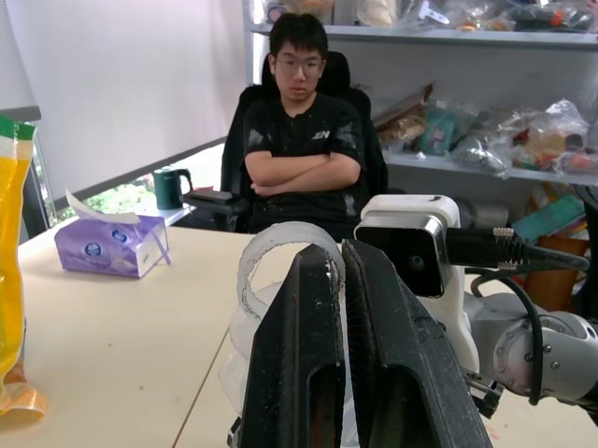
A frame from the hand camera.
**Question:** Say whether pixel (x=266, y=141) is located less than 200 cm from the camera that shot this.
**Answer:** Yes

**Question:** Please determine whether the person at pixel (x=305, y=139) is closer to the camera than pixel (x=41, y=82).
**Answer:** No

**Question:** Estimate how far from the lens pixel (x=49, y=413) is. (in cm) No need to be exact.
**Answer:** I'd estimate 32 cm.

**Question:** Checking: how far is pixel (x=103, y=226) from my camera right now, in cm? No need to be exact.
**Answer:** 52 cm or so.

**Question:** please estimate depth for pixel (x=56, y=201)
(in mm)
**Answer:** About 938 mm from the camera.

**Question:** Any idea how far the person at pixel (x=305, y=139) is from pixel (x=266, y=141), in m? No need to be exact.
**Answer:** approx 0.12 m

